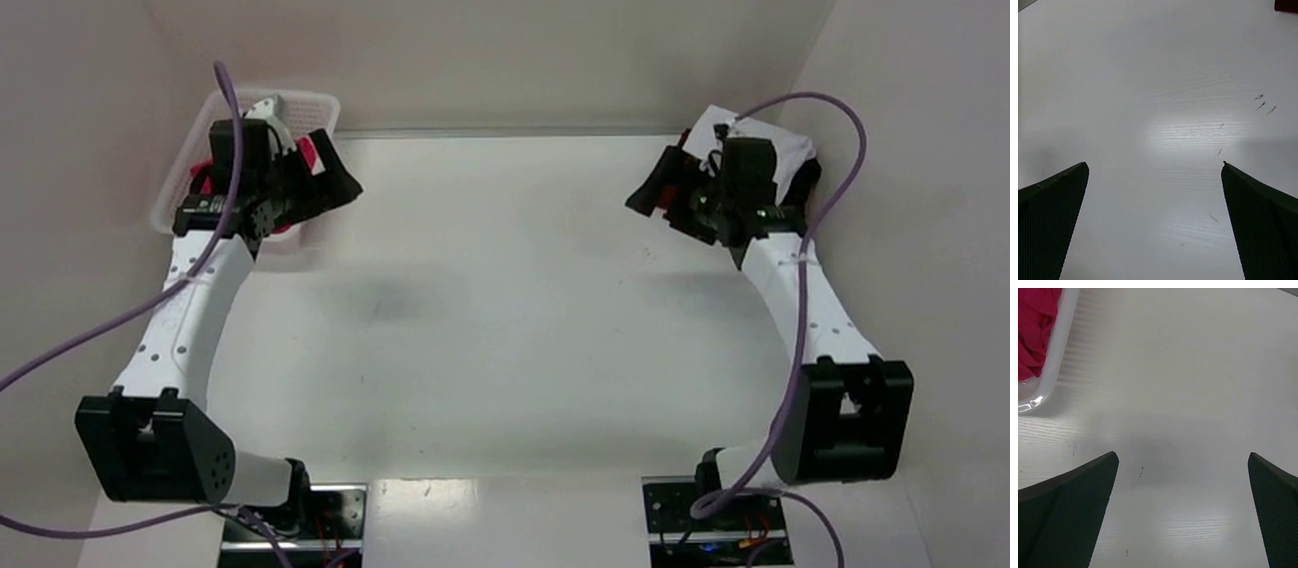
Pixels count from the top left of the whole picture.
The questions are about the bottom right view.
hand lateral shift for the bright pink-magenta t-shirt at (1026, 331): Left: 18.8 centimeters.
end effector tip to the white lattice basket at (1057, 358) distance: 18.5 centimeters.
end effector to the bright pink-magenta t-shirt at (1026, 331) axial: 17.4 centimeters.
